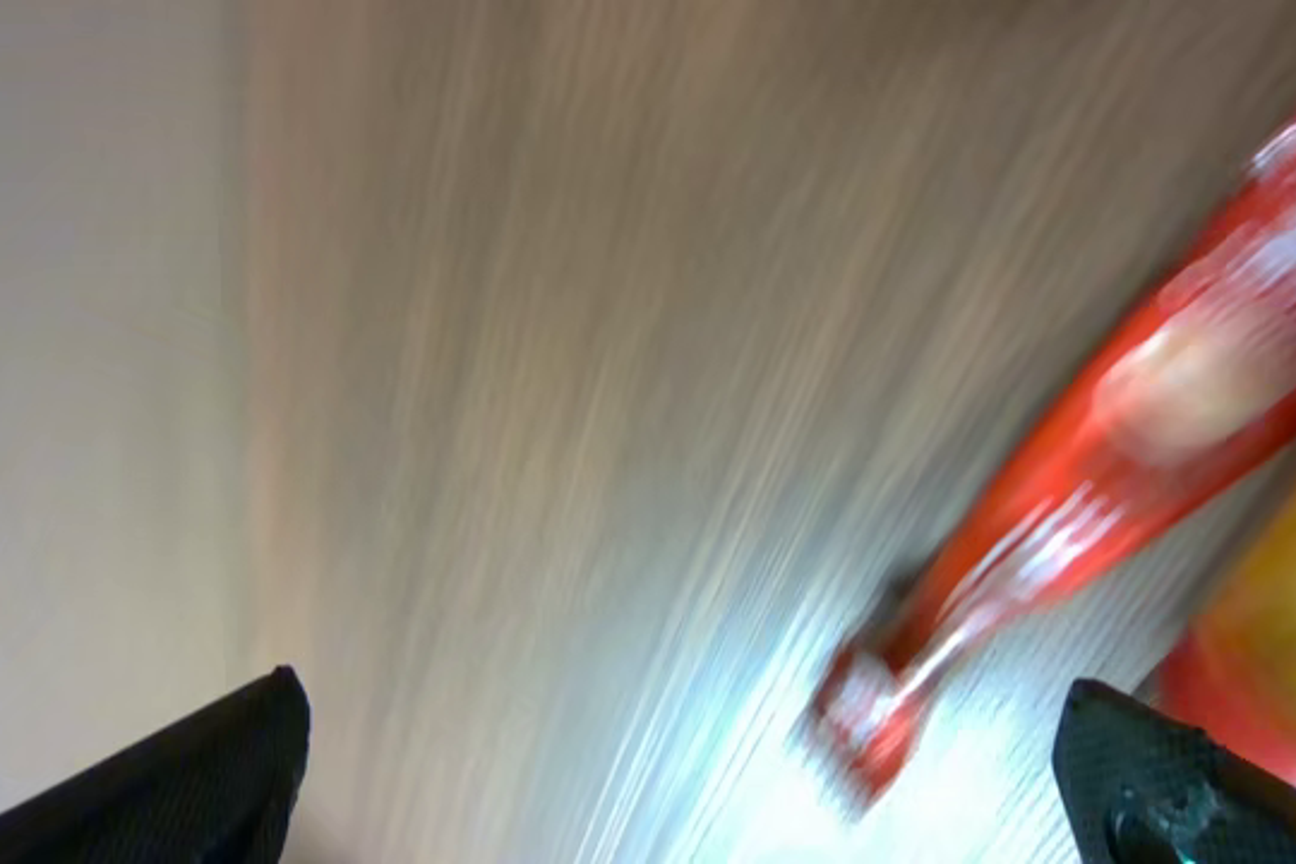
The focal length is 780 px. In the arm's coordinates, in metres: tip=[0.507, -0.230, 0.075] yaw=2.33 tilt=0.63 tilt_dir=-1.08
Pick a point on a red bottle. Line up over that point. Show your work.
Red bottle: at (1256, 337)
Spot straight below the gripper: (913, 514)
Error right in the image ≈ 0.051 m
Error up in the image ≈ 0.042 m
Image right, in the arm's axes = (cos(yaw), sin(yaw)) = (cos(2.33), sin(2.33)) = (-0.688, 0.725)
Image up, in the arm's axes = (-sin(yaw), cos(yaw)) = (-0.725, -0.688)
Move = error right × image right + error up × image up = 0.051 × (-0.688, 0.725) + 0.042 × (-0.725, -0.688) = (-0.066, 0.008) m
Target = tip + move = (0.507, -0.230) + (-0.066, 0.008) = (0.441, -0.222) m
Distance to move = √((-0.066)² + 0.008²) = 0.066 m
Already lined up (within 0.02 m)? 0.066 ≥ 0.02, so no
